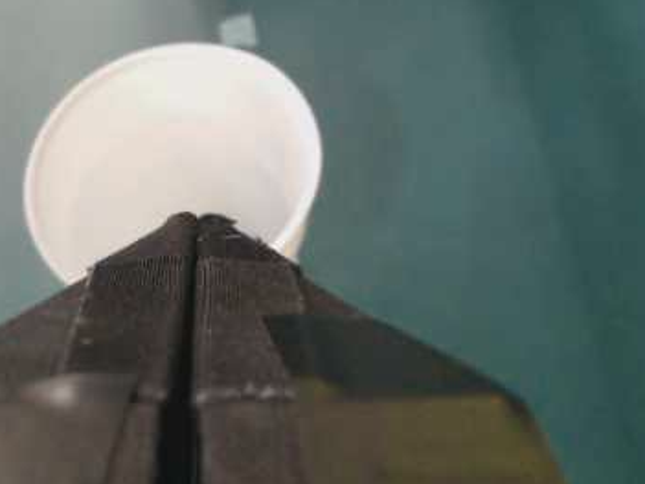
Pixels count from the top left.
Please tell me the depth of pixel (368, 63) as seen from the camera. 0.40 m.
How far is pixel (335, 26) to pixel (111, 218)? 0.12 m.
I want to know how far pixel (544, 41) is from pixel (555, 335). 0.11 m.
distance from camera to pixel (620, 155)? 0.37 m.
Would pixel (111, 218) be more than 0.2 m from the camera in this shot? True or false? True.
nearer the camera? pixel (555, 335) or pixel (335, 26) Pixel (555, 335).
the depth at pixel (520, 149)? 0.38 m.
